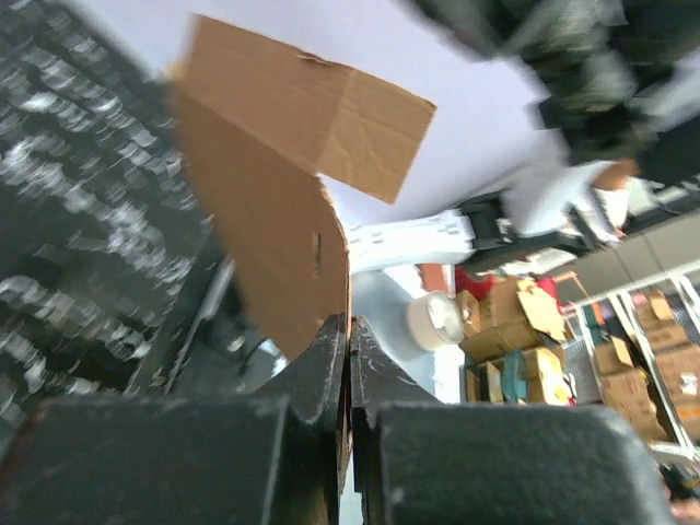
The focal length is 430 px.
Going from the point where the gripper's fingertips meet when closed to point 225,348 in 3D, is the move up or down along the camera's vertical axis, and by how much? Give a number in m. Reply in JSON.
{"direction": "down", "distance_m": 0.081}

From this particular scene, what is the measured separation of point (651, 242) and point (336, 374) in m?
3.834

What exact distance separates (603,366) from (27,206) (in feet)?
11.602

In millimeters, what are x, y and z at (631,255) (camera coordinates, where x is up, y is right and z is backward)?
(86, 2148, -3239)

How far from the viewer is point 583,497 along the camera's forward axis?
1.17 inches

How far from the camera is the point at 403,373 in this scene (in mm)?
91

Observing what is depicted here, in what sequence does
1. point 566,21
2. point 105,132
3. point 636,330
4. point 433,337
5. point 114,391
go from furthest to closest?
point 636,330, point 433,337, point 105,132, point 114,391, point 566,21

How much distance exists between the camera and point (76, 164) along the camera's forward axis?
47.5 cm

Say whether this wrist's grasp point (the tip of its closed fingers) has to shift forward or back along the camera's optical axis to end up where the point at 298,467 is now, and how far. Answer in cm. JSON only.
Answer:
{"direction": "back", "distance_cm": 10.0}

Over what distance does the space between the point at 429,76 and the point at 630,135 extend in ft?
1.252

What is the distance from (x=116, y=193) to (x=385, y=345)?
49.8 centimetres

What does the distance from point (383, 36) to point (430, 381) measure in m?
0.620

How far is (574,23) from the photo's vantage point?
249 millimetres

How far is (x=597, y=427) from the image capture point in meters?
0.033

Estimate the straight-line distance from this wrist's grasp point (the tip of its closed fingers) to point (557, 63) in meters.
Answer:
0.235

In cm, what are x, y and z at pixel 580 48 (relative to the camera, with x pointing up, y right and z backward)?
(13.6, 14.2, -26.2)

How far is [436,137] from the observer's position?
0.718 metres

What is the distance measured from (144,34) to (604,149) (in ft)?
2.088

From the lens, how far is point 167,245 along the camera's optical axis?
20.66 inches

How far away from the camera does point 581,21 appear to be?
250 millimetres

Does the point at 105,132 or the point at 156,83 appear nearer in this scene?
the point at 105,132

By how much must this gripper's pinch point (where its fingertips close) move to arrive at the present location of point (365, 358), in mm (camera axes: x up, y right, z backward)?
(-2, 5, 50)

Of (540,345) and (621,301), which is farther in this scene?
(621,301)

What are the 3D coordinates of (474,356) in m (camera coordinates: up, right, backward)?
(-0.558, 0.764, -2.654)

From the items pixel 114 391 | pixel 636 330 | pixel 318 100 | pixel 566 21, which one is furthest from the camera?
pixel 636 330

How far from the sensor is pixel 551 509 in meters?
0.029

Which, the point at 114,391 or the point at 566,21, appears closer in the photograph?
the point at 566,21
